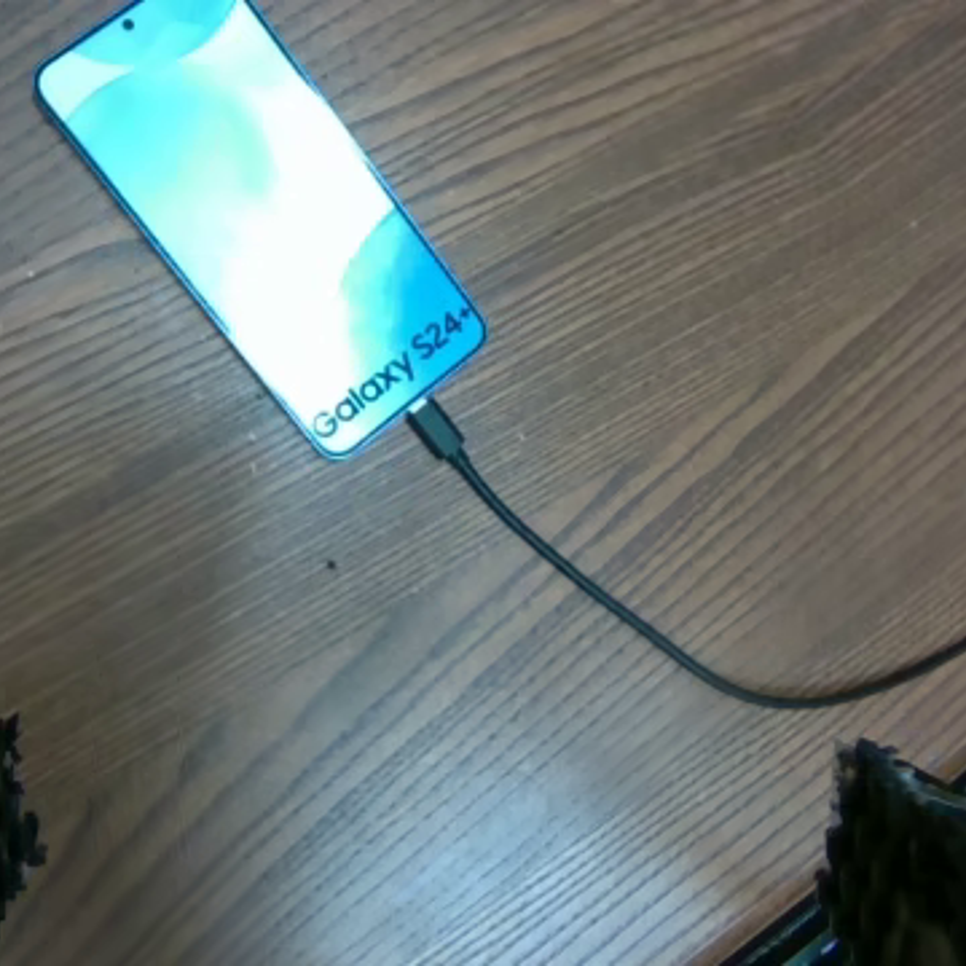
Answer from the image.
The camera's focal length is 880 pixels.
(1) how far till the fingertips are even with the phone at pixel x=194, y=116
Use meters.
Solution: 0.24
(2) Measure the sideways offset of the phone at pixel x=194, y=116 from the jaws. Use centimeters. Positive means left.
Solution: 8
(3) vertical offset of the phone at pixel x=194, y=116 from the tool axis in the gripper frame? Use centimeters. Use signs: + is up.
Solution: 5
